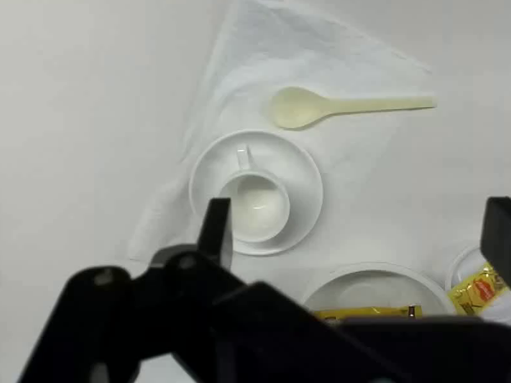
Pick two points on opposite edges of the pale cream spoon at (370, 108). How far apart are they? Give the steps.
Physical size ≈ 14.2 cm
Edges: (270, 108), (431, 108)
Size in pixels = 431 - 270 = 161 px
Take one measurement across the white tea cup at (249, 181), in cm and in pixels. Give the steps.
Physical size ≈ 9.1 cm
Edges: (238, 146), (268, 239)
Size in pixels = √((268 - 238)² + (239 - 146)²) = 98 px
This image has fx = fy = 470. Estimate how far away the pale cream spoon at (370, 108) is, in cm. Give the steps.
Depth = focal length × physical size / size in pixels = 470 × 14.2 / 161 = 41.5 cm
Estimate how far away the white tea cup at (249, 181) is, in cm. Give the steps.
Depth = focal length × physical size / size in pixels = 470 × 9.1 / 98 = 43.6 cm
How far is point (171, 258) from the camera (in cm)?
11.7
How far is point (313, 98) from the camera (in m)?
0.417
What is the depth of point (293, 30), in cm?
40.0
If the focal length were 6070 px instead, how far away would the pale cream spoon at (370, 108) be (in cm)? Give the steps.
Depth = focal length × physical size / size in pixels = 6070 × 14.2 / 161 = 535.4 cm
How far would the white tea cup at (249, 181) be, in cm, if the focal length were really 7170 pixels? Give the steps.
Depth = focal length × physical size / size in pixels = 7170 × 9.1 / 98 = 665.8 cm
